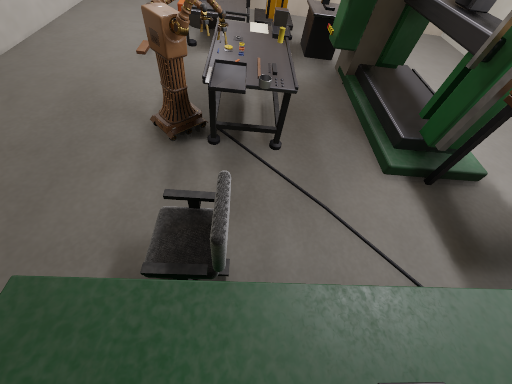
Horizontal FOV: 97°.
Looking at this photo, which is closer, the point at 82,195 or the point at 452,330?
the point at 452,330

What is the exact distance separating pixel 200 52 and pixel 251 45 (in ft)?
6.53

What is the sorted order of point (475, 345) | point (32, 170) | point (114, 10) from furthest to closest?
point (114, 10) → point (32, 170) → point (475, 345)

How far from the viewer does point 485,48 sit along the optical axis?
2.01 metres

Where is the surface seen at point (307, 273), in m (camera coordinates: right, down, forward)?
(0.457, 0.724, 2.027)

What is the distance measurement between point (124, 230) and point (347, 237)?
2.12 metres

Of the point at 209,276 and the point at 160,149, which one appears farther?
the point at 160,149

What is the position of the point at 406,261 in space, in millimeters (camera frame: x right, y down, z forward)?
(1457, 673, 2211)

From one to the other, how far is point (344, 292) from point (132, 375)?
0.96 m

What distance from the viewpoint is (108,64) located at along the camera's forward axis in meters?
3.69

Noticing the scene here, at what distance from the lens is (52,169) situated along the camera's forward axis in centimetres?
236.7

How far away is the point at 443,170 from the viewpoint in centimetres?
266.5

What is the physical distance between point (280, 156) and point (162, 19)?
69.60 inches

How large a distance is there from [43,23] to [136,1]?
2237 mm

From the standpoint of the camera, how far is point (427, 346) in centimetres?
102.7

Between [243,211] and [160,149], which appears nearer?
[243,211]

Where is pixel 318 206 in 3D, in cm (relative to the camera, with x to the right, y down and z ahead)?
(67.9, 15.8, 248.2)

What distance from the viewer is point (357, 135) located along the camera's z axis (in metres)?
3.33

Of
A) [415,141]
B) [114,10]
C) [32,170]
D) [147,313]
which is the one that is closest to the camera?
[147,313]

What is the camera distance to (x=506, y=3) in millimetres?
5056

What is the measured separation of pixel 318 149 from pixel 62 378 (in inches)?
116.88

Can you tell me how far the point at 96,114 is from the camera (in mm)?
2946

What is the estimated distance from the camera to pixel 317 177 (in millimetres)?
2738
